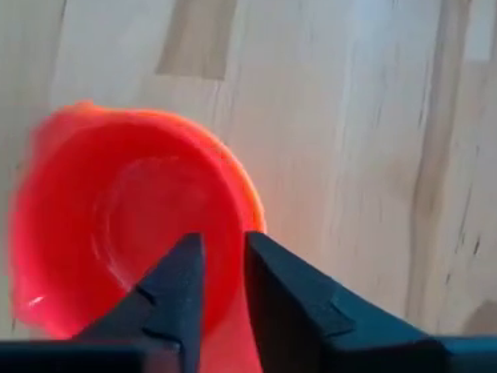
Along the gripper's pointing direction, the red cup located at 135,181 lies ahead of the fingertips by 6.3 cm.
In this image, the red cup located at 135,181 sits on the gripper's left.
